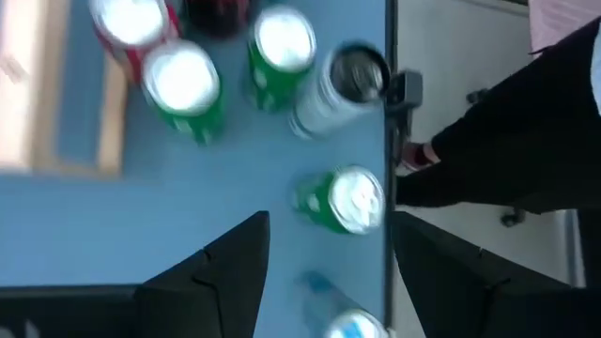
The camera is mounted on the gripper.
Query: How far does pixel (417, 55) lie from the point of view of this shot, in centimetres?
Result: Around 149.6 cm
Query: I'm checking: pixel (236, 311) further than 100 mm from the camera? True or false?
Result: False
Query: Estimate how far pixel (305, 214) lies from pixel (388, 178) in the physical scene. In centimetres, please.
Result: Around 15.5 cm
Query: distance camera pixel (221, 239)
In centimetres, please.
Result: Around 8.1 cm
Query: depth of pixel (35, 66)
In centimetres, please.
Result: Around 18.1 cm
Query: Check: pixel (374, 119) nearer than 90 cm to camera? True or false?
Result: True
